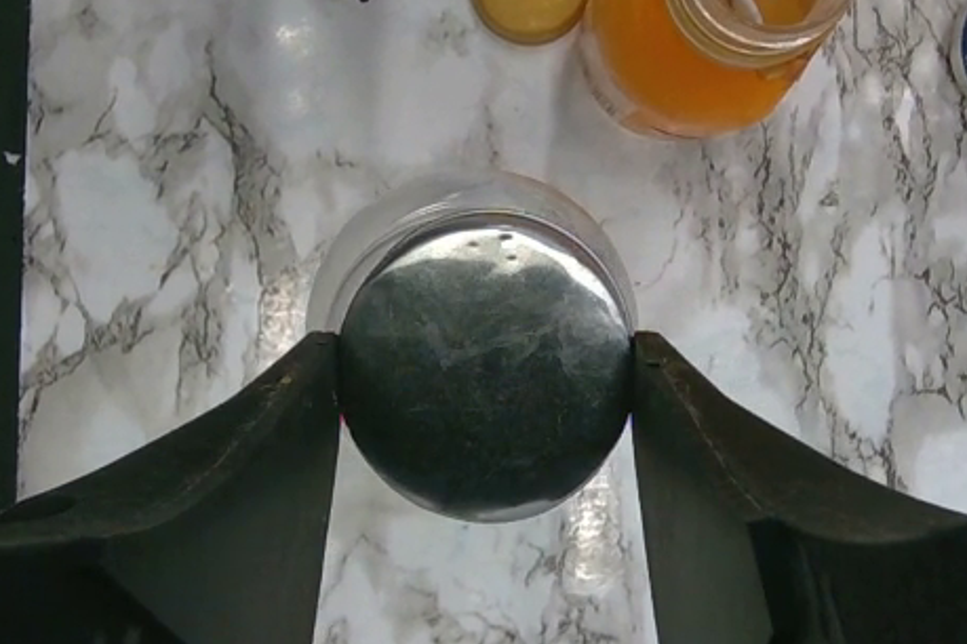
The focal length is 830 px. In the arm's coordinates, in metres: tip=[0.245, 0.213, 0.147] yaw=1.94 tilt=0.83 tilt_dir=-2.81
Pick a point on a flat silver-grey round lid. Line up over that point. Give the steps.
Flat silver-grey round lid: pixel (485, 394)
Going straight down, the gripper lands at: (488, 353)
Error right in the image ≈ -0.001 m
Error up in the image ≈ -0.005 m
Image right, in the arm's axes = (cos(yaw), sin(yaw)) = (cos(1.94), sin(1.94)) = (-0.361, 0.933)
Image up, in the arm's axes = (-sin(yaw), cos(yaw)) = (-0.933, -0.361)
Move = error right * image right + error up * image up = -0.001 * (-0.361, 0.933) + (-0.005) * (-0.933, -0.361) = (0.005, 0.001) m
Goal = tip + move = (0.245, 0.213) + (0.005, 0.001) = (0.250, 0.214) m
Distance to move = sqrt(0.005^2 + 0.001^2) = 0.005 m
Lined up to begin with (within 0.02 m)? 0.005 < 0.02, so yes
